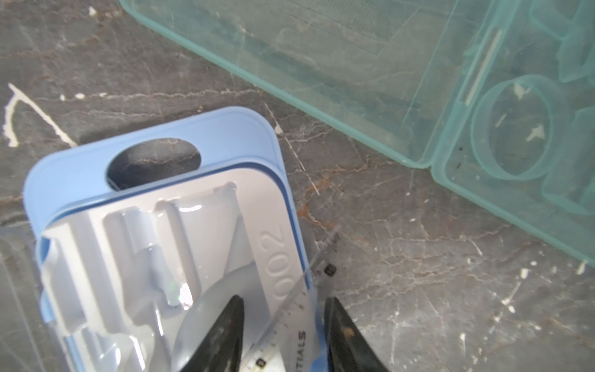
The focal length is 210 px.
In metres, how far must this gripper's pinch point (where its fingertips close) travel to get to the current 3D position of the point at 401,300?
0.064

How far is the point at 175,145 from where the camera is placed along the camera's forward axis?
0.095m

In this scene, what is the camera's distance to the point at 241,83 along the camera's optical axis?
0.096 meters

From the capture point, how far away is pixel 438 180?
0.350 ft

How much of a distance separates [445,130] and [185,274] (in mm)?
135

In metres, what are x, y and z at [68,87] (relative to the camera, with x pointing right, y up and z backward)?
(-0.094, 0.040, -0.090)

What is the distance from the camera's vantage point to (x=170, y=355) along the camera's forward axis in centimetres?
8.5

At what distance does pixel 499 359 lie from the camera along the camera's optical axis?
120mm

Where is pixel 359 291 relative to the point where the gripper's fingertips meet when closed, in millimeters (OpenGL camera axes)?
(38, -1, -14)

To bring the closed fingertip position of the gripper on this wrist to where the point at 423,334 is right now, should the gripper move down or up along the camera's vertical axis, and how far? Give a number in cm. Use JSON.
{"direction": "down", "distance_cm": 2.5}

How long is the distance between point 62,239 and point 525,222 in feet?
0.706

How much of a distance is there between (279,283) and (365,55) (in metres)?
0.104

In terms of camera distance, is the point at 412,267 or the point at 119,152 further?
the point at 412,267

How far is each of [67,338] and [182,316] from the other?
1.72 inches

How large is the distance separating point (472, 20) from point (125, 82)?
0.545 ft

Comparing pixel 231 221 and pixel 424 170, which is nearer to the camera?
pixel 231 221

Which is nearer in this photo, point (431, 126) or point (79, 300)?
point (79, 300)

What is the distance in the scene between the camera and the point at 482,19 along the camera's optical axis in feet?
0.337

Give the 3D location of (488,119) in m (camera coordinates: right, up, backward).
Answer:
(0.104, 0.032, -0.107)

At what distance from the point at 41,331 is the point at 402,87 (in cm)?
20.2

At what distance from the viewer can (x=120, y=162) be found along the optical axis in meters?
0.093

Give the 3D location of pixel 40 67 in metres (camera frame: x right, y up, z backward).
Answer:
(-0.104, 0.047, -0.088)

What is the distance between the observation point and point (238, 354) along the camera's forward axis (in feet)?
0.206

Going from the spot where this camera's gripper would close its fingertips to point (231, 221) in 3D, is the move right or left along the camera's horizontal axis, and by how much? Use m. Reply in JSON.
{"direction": "left", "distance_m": 0.022}

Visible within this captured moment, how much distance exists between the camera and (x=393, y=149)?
10.4 cm
